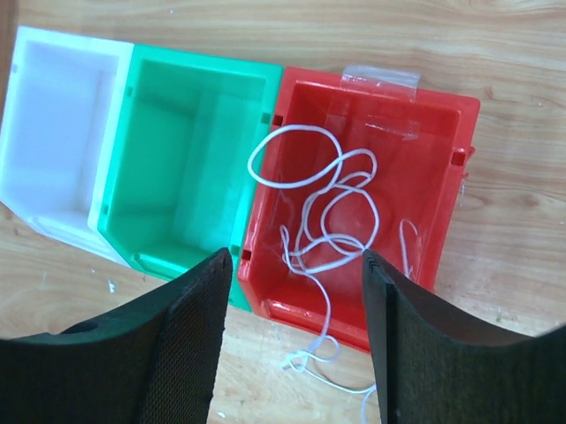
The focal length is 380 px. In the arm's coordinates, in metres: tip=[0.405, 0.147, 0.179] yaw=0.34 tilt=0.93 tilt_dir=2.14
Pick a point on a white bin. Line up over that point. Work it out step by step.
White bin: at (67, 75)
Where the gripper would land: (366, 240)
Gap right in the picture ~ -0.272 m
Gap up in the picture ~ 0.151 m
Picture right, in the arm's axes = (cos(yaw), sin(yaw)) = (cos(0.34), sin(0.34)) = (0.943, 0.333)
Picture up, in the arm's axes = (-sin(yaw), cos(yaw)) = (-0.333, 0.943)
Move = gap right * picture right + gap up * picture up = -0.272 * (0.943, 0.333) + 0.151 * (-0.333, 0.943) = (-0.307, 0.052) m
Goal = tip + move = (0.405, 0.147) + (-0.307, 0.052) = (0.098, 0.199) m
Distance to move = sqrt((-0.307)**2 + 0.052**2) = 0.311 m
Lined up already (within 0.02 m)? 0.311 >= 0.02, so no
